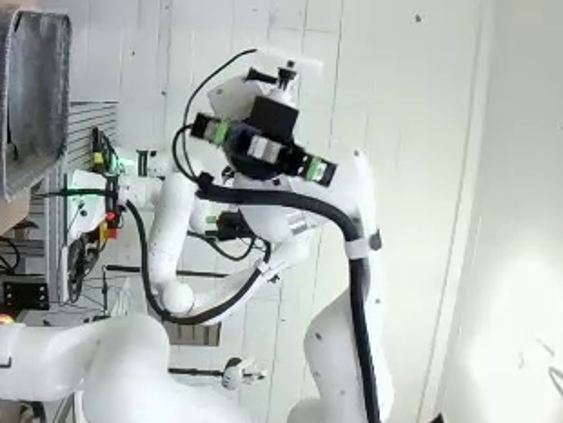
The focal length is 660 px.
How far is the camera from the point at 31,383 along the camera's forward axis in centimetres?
85.4

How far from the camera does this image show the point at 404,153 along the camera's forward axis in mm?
3872

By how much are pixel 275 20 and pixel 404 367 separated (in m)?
2.295

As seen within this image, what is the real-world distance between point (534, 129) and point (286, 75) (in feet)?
8.868

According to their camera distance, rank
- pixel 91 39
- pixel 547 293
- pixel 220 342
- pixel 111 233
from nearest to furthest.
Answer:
1. pixel 111 233
2. pixel 547 293
3. pixel 91 39
4. pixel 220 342

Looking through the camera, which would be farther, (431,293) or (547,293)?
(431,293)

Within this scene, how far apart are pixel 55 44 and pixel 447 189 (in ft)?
10.837

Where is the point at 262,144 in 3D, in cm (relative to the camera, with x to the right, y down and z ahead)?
(-2.0, -7.2, 70.6)

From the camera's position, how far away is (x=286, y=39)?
371.9 cm

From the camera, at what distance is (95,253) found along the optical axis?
2268 millimetres

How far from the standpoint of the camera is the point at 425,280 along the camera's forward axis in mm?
4034

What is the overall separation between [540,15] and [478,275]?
4.899 ft

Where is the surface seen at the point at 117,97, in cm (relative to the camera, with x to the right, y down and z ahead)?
(-92.9, -66.7, 367.0)

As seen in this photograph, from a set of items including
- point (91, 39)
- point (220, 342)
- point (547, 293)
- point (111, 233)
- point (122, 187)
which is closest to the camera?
point (122, 187)

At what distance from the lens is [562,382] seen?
263.1cm

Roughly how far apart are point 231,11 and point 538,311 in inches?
90.39

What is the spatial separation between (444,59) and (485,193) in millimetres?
820

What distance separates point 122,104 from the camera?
3.679m

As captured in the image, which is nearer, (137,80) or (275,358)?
(137,80)

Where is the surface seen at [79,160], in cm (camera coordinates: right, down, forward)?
(-65.3, -17.2, 207.2)

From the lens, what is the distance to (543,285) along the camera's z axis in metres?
2.923

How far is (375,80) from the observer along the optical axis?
3.791 meters

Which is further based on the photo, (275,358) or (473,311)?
(275,358)
